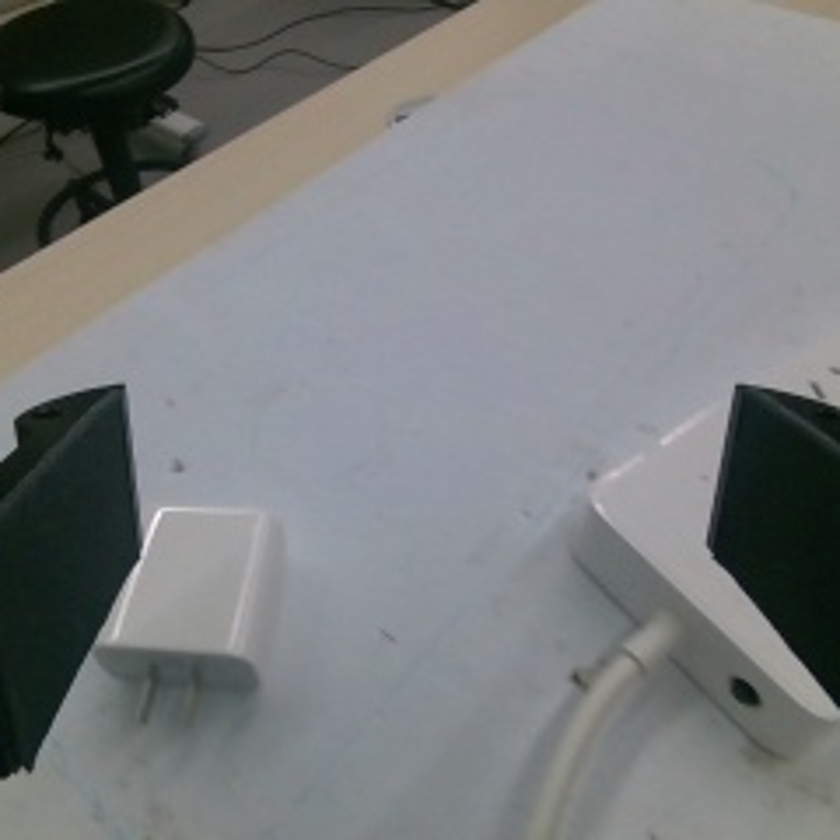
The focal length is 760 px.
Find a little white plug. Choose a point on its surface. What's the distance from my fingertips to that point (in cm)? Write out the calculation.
Where the fingertips would meet: pixel (422, 470), depth ≈ 11.4 cm
Little white plug: pixel (194, 593), depth ≈ 22.4 cm
Forward = object depth - fingertip depth = 22.4 - 11.4 = 11.0 cm
Right of the fingertips ≈ -5.8 cm
Down from the fingertips ≈ 4.4 cm
Total distance = sqrt(forward^2 + right^2 + down^2) = sqrt(11.0^2 + (-5.8)^2 + 4.4^2) = 13.2 cm
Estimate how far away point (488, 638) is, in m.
0.23
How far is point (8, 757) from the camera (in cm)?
7.1
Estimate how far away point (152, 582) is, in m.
0.23
